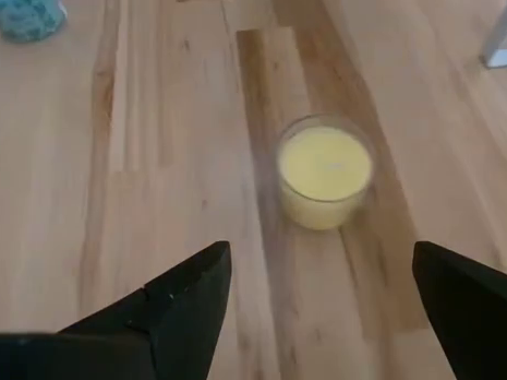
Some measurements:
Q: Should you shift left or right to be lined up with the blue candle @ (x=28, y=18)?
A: left
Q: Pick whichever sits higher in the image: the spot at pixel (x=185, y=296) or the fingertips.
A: the fingertips
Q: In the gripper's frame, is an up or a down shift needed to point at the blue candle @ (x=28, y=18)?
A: up
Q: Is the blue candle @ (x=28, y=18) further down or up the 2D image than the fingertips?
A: up
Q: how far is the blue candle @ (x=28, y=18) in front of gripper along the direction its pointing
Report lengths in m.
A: 0.179 m
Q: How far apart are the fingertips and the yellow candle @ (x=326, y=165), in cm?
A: 7.3 cm
